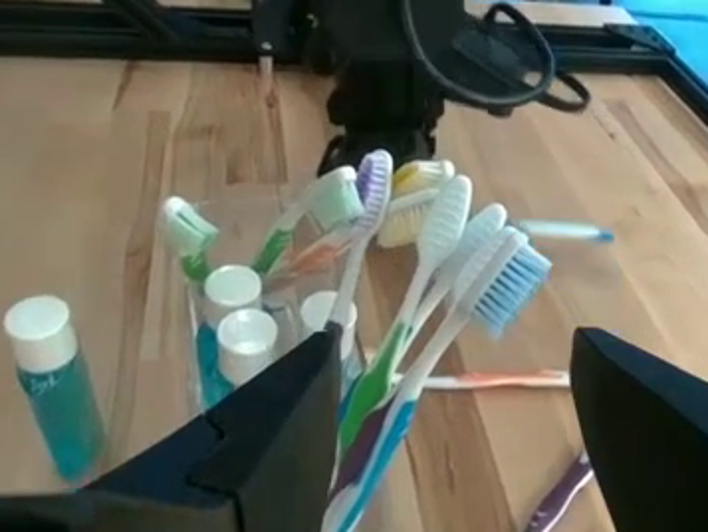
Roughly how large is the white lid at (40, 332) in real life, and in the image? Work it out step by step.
Physical span ≈ 2.8 cm
Edge pixels: (32, 299), (49, 370)
Span in the image = √((49 - 32)² + (370 - 299)²) = 73 px
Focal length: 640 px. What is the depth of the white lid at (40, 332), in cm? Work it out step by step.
Depth = focal length × physical span / span in the image = 640 × 2.8 / 73 = 24.5 cm
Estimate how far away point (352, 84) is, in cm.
30.4
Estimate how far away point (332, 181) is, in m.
0.206
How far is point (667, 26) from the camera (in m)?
3.142
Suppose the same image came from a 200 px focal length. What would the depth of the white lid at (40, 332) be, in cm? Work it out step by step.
Depth = focal length × physical span / span in the image = 200 × 2.8 / 73 = 7.7 cm
